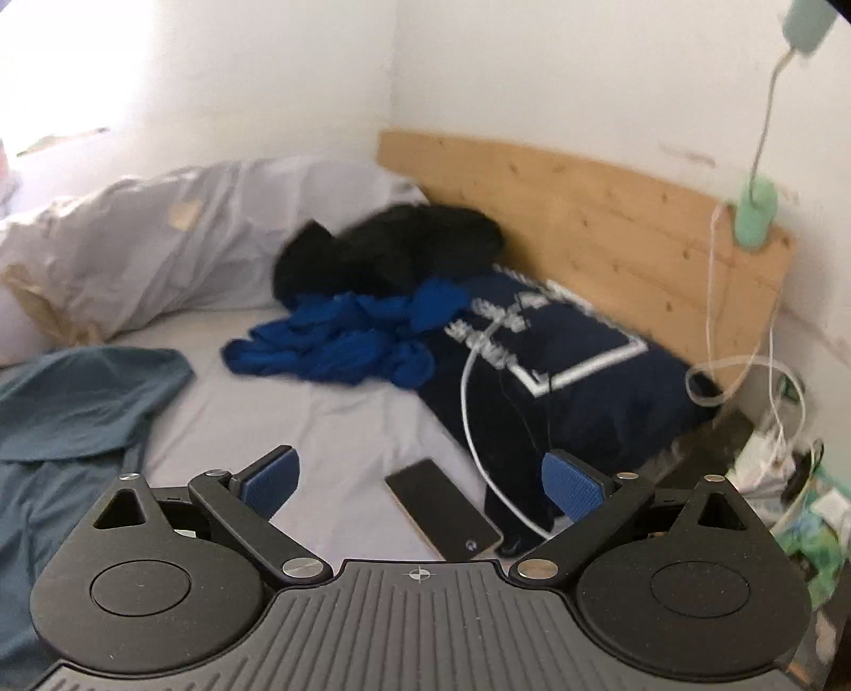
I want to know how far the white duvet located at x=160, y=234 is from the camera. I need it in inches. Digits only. 28.3
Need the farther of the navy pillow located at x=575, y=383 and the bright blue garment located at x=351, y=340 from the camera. bright blue garment
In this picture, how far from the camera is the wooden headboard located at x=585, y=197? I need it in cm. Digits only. 69.3
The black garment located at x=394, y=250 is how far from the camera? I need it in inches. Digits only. 30.3
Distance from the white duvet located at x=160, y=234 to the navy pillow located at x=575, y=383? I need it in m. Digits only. 0.855
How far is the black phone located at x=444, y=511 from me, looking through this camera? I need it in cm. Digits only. 43.8
